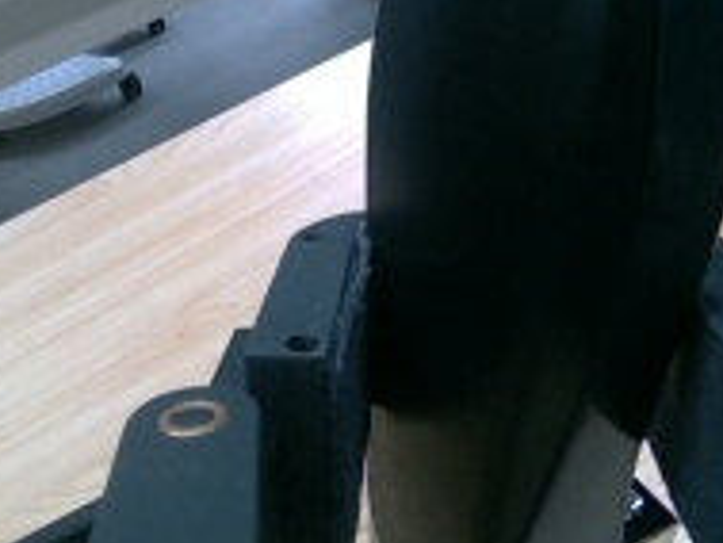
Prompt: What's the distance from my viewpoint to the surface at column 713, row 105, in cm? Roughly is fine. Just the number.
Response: 7

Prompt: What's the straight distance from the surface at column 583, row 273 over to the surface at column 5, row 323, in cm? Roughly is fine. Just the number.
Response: 44

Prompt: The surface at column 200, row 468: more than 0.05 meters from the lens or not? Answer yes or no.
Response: Yes

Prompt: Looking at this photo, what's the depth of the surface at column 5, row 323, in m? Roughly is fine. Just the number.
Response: 0.46

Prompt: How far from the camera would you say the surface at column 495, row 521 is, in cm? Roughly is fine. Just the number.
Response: 9

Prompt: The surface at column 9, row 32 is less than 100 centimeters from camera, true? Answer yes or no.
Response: No

